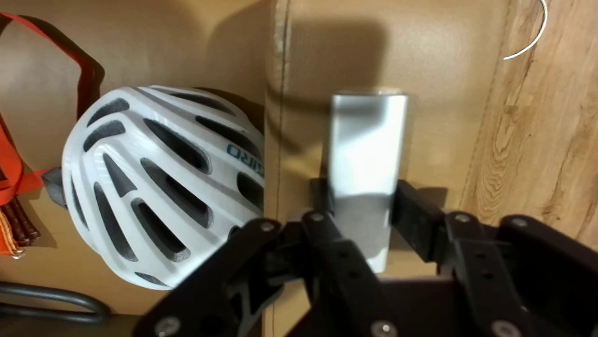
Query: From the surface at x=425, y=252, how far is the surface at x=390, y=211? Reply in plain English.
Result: Close to 1.6 inches.
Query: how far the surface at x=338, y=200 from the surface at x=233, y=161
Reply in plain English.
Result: Straight line: 6.9 inches.
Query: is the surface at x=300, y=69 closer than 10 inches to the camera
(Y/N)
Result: Y
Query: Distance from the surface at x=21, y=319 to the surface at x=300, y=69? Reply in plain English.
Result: I'd say 27.5 inches.
